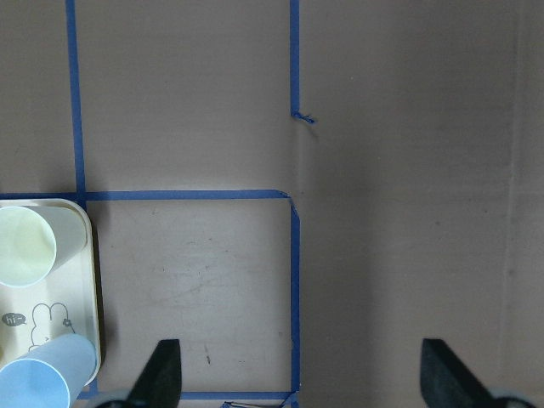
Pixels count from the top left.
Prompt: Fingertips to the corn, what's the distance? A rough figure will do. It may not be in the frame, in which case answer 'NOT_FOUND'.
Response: NOT_FOUND

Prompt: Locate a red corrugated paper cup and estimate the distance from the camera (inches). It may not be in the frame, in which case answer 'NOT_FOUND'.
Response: NOT_FOUND

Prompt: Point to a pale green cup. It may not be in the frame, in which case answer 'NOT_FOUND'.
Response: (25, 246)

